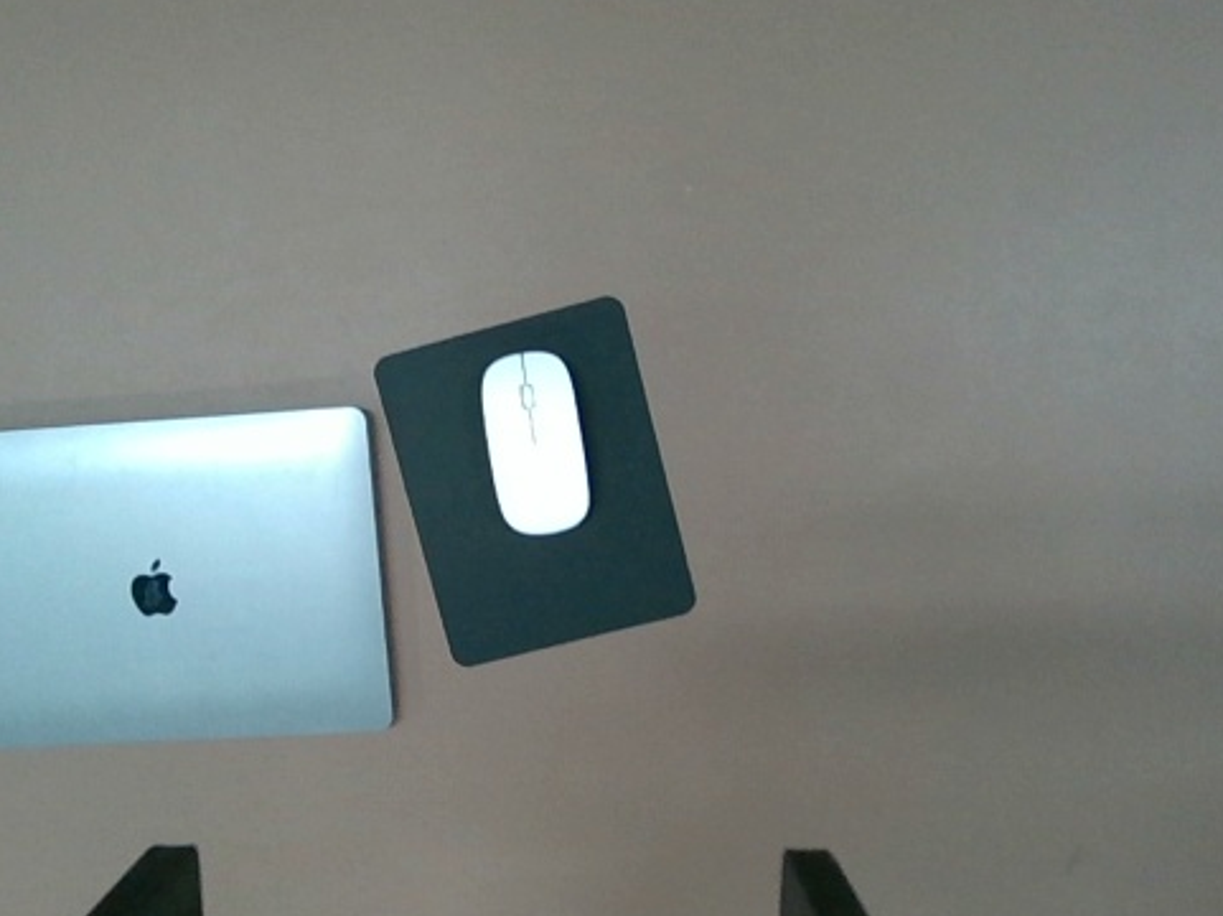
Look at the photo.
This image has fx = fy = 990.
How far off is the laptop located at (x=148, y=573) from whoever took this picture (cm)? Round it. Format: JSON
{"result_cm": 64}
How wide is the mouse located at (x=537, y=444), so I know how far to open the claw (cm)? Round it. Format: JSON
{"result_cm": 6}
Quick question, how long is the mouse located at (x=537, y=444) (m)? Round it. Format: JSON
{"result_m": 0.11}
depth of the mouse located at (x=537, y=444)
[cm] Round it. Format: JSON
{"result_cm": 61}
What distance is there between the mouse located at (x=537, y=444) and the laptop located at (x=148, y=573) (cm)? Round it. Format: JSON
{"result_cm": 27}
